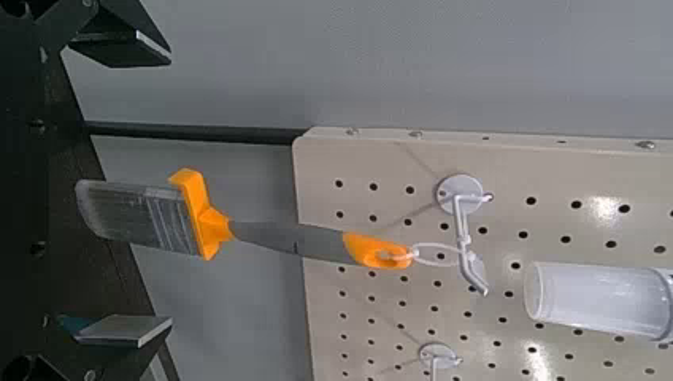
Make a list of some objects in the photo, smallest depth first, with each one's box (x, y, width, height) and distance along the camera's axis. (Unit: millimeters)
1. white plastic cup: [524, 262, 149, 78], 158 mm
2. orange and gray brush: [76, 168, 337, 100], 228 mm
3. beige pegboard: [294, 127, 379, 254], 242 mm
4. white metal hook: [436, 175, 58, 120], 254 mm
5. white metal hook: [419, 343, 43, 38], 333 mm

